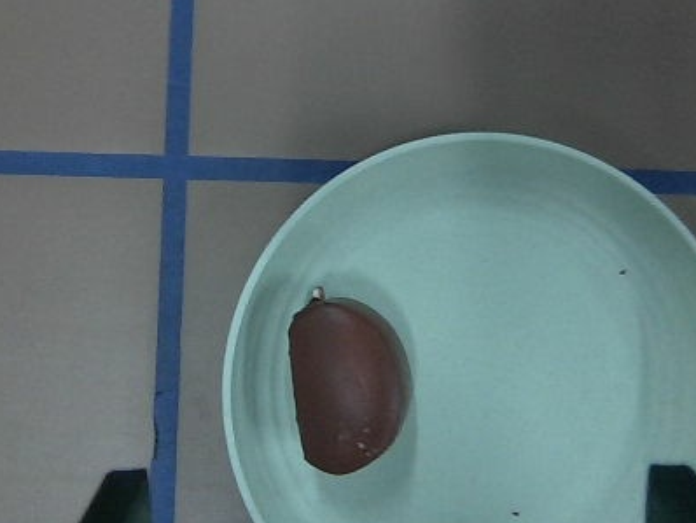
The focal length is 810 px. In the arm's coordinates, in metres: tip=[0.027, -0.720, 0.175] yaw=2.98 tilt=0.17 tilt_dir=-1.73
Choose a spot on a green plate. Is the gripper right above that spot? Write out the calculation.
Green plate: at (560, 313)
Spot straight below the gripper: (365, 379)
Offset right in the image ~ 0.080 m
Offset up in the image ~ 0.019 m
Image right, in the arm's axes = (cos(yaw), sin(yaw)) = (cos(2.98), sin(2.98)) = (-0.987, 0.161)
Image up, in the arm's axes = (-sin(yaw), cos(yaw)) = (-0.161, -0.987)
Move = offset right * image right + offset up * image up = 0.080 * (-0.987, 0.161) + 0.019 * (-0.161, -0.987) = (-0.082, -0.006) m
Goal = tip + move = (0.027, -0.720) + (-0.082, -0.006) = (-0.055, -0.726) m
Length of the move = sqrt((-0.082)**2 + (-0.006)**2) = 0.082 m
Lined up (within 0.02 m)? 0.082 >= 0.02, so no
